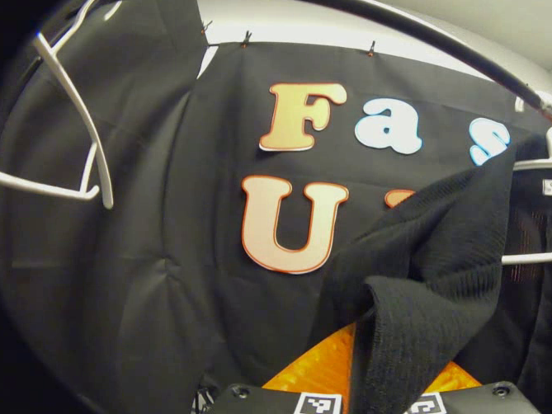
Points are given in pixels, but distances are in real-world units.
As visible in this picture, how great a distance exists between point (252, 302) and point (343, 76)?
0.938 m

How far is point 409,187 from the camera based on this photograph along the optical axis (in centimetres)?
73.4

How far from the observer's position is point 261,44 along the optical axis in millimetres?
947

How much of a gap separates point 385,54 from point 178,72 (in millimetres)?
846

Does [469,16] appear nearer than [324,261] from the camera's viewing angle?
No

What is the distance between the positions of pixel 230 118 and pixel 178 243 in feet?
1.672

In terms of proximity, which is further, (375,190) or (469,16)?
(469,16)

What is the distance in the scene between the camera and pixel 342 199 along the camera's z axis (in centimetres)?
76.1

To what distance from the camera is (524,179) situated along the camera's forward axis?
14.9cm

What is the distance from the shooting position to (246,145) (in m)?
0.864

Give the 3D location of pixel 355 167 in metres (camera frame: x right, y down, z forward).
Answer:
(0.239, -0.141, 0.775)

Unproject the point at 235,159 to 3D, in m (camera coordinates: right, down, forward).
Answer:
(-0.141, -0.173, 0.865)

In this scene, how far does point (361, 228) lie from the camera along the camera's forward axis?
29.21 inches

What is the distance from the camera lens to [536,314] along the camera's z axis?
0.387 feet

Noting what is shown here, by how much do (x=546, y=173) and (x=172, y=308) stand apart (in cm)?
98.9

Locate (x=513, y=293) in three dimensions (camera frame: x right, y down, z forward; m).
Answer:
(0.186, 0.087, 0.140)

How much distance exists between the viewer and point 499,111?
28.26 inches

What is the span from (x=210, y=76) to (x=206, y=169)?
45.6 cm

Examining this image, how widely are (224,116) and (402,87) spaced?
0.669 metres

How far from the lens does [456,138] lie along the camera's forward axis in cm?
72.6

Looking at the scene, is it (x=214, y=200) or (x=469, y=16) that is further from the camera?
(x=469, y=16)
